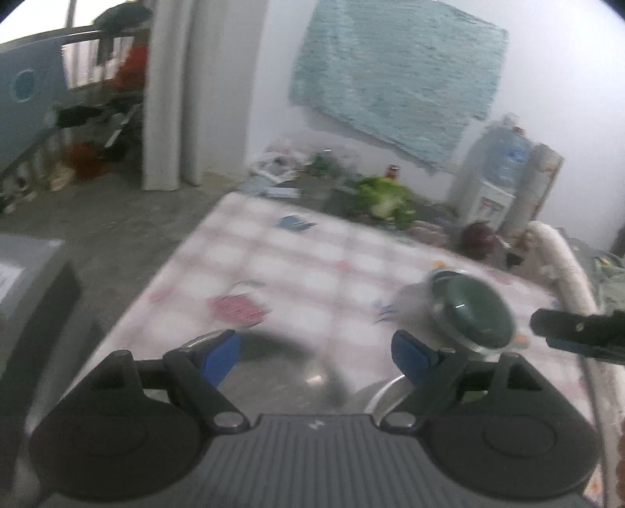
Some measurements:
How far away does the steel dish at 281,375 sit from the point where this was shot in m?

That's 0.3 m.

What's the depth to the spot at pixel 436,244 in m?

About 0.7 m from the camera.

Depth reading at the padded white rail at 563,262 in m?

Its depth is about 0.6 m.

